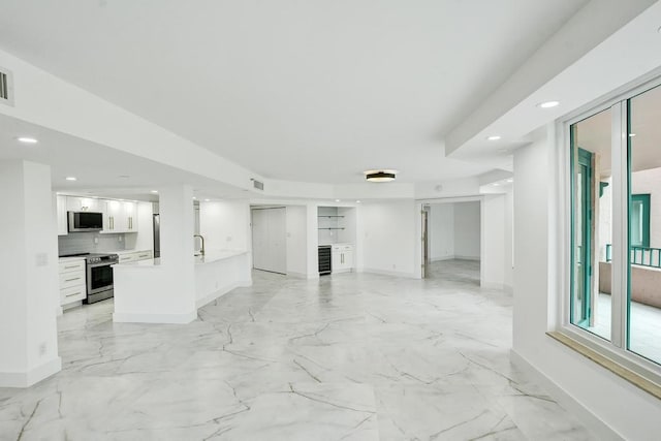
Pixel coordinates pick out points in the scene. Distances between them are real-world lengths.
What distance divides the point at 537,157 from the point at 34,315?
505 centimetres

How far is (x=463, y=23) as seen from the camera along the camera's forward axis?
1.59 meters

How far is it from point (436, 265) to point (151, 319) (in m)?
8.62

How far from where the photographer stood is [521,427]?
2420mm

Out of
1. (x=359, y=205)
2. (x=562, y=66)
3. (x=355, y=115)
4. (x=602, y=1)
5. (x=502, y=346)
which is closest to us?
(x=602, y=1)

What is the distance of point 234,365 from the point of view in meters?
3.49

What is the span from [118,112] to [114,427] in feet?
7.99

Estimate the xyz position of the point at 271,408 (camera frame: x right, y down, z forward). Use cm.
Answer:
(-49, 154, 268)

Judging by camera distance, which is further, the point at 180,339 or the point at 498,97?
the point at 180,339

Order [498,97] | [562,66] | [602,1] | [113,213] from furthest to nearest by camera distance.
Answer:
[113,213] > [498,97] > [562,66] > [602,1]

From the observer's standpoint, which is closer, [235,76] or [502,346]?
[235,76]

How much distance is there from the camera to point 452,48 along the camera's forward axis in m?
1.83

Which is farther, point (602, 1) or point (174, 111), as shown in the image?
point (174, 111)

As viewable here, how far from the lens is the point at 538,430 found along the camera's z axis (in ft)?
7.82

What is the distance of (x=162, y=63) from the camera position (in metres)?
1.96

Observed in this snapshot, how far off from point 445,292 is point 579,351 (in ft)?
15.3

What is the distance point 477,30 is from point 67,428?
3789mm

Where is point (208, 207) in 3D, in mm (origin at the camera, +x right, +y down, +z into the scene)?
(-3113, -342, 8320)

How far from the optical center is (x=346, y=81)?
225 centimetres

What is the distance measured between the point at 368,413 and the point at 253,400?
0.98m

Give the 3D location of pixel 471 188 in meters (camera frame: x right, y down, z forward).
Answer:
(3.02, -0.69, 7.00)

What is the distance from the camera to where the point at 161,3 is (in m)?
1.42

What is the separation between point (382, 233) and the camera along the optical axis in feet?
31.0
